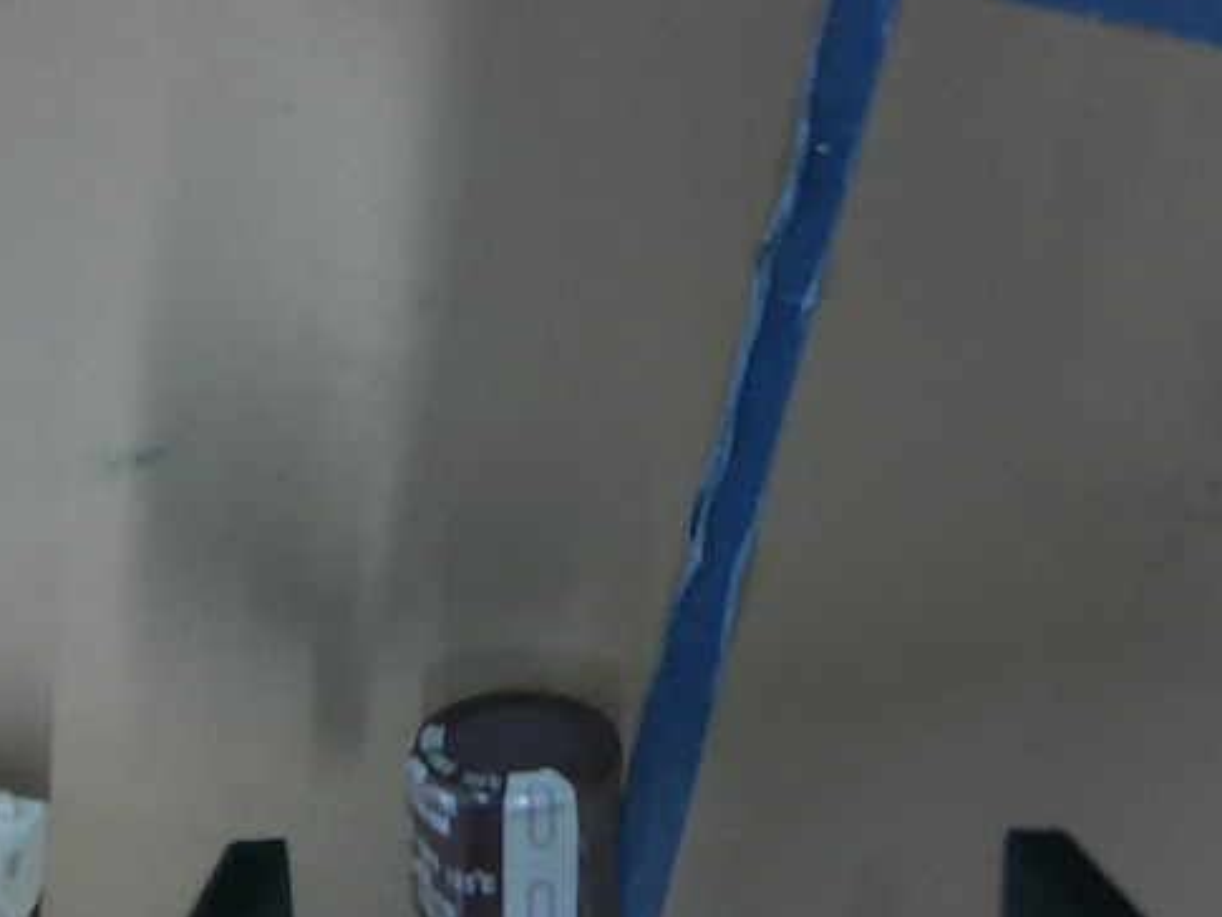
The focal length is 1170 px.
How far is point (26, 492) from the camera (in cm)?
17.2
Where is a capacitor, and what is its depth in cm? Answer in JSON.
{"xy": [515, 769], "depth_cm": 16.4}
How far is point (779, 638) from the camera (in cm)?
17.9
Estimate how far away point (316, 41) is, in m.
0.156
